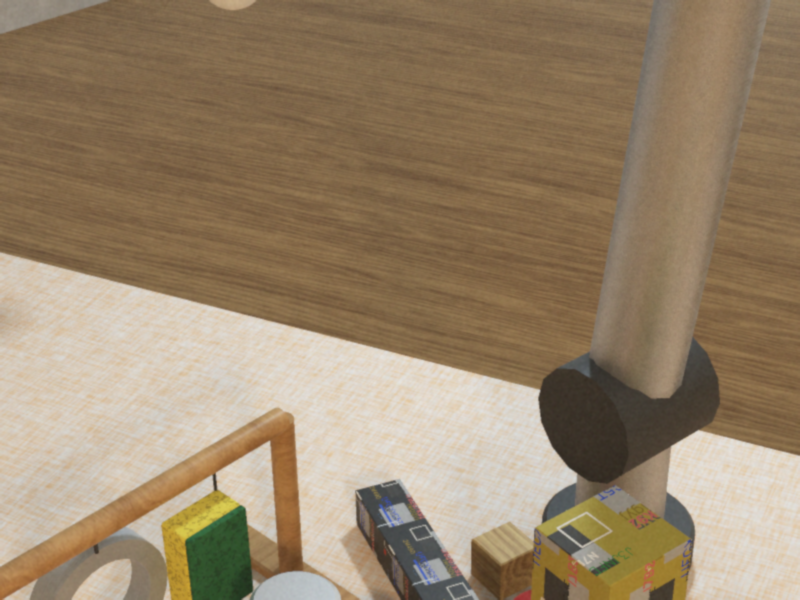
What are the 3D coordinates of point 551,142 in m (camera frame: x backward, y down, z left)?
(-3.651, -0.394, -0.379)

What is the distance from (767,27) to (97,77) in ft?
6.398

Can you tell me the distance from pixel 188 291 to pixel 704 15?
7.280ft

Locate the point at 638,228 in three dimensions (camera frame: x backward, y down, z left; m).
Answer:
(-1.039, -0.051, -0.170)

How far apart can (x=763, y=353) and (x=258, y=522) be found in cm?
174.5

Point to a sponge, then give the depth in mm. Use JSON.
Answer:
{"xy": [208, 550], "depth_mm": 1083}

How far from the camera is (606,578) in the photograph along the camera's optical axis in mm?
916

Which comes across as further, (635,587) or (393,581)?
(393,581)

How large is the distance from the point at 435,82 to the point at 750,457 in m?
2.733

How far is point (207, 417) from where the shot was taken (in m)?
1.430

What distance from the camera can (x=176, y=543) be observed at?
1.078 meters

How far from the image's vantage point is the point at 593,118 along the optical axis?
3.771 meters

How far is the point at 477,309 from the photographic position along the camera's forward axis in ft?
9.766

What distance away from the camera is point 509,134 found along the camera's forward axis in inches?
145.43

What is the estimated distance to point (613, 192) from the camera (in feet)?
11.200

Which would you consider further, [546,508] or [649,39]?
[546,508]

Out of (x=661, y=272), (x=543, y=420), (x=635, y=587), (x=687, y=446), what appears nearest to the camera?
(x=635, y=587)

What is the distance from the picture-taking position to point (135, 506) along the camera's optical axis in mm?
1044
